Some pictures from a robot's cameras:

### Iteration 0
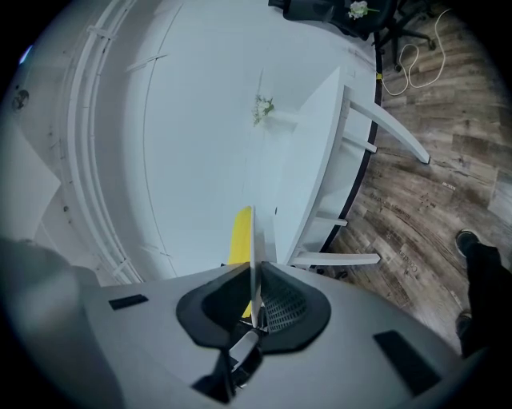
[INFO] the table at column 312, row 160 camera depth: 41.4cm
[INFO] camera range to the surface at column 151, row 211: 117.3cm

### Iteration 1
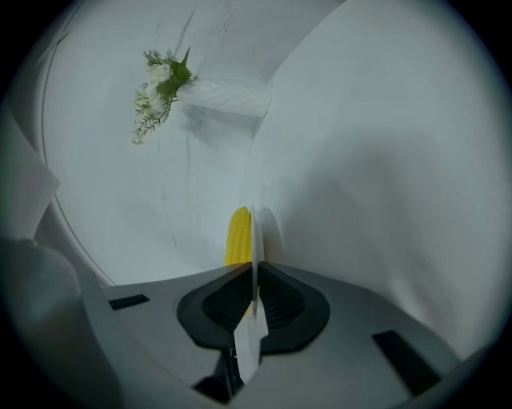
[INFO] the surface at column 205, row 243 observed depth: 57.6cm
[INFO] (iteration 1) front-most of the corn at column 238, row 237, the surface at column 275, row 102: the corn at column 238, row 237
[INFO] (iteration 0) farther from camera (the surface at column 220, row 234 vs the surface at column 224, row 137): the surface at column 220, row 234
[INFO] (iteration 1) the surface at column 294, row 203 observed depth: 10.8cm
